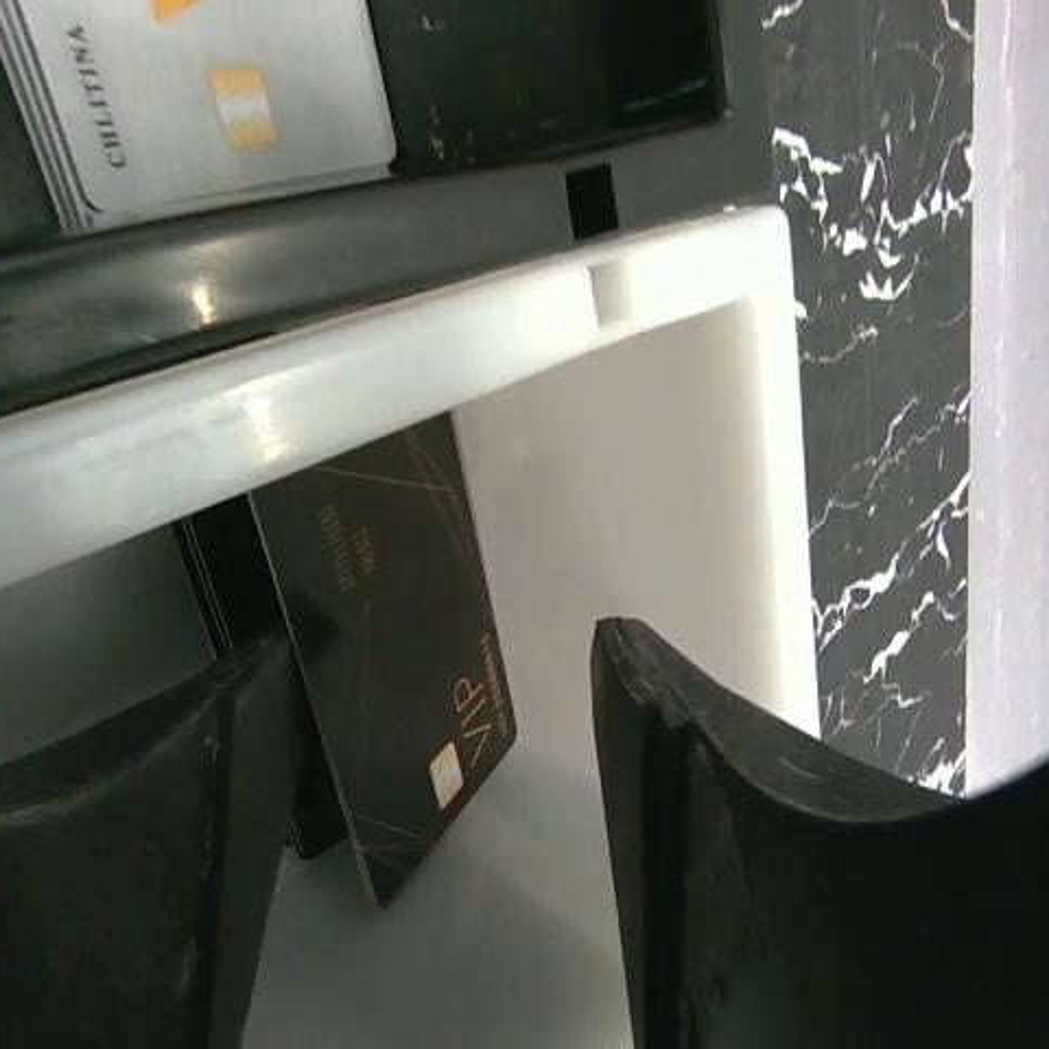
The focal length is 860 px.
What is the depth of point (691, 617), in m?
0.136
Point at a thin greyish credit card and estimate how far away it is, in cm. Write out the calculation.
Pixel: (162, 108)
Opposite edges: (25, 116), (377, 59)
Size in the image = sqrt((377 - 25)**2 + (116 - 59)**2) = 357 px
Actual size ~ 5.5 cm
Distance = focal length * actual size / size in the image = 860 * 5.5 / 357 = 13.2 cm
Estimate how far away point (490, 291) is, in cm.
8.2
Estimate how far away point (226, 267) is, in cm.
6.9
